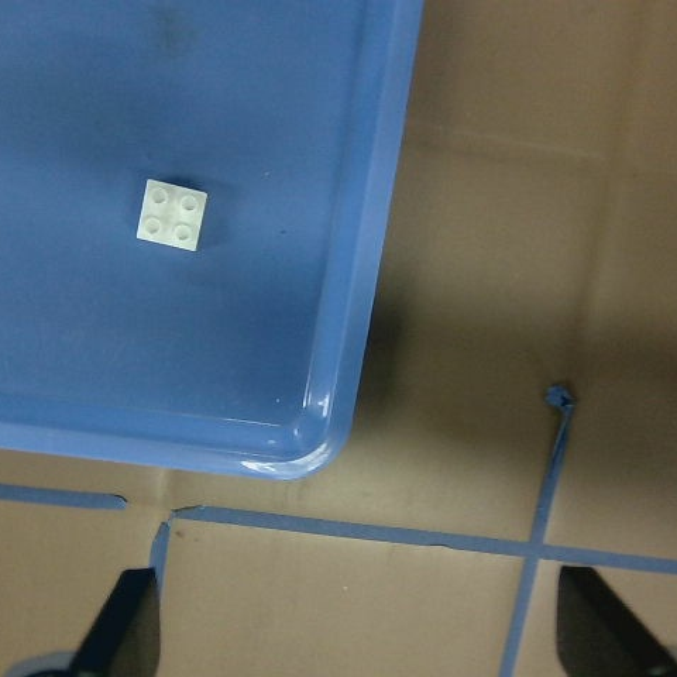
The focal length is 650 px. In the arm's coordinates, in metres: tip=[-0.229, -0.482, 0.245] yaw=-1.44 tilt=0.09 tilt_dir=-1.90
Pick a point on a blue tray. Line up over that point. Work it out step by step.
Blue tray: pixel (21, 325)
Spot straight below the gripper: (297, 374)
Error right in the picture ≈ -0.165 m
Error up in the picture ≈ 0.035 m
Picture right, in the arm's axes = (cos(yaw), sin(yaw)) = (cos(-1.44), sin(-1.44)) = (0.130, -0.991)
Picture up, in the arm's axes = (-sin(yaw), cos(yaw)) = (0.991, 0.130)
Move = error right · picture right + error up · picture up = -0.165 · (0.130, -0.991) + 0.035 · (0.991, 0.130) = (0.013, 0.168) m
Goal = tip + move = (-0.229, -0.482) + (0.013, 0.168) = (-0.216, -0.314) m
Length of the move = √(0.013² + 0.168²) = 0.169 m
Lined up already (within 0.02 m)? 0.169 ≥ 0.02, so no
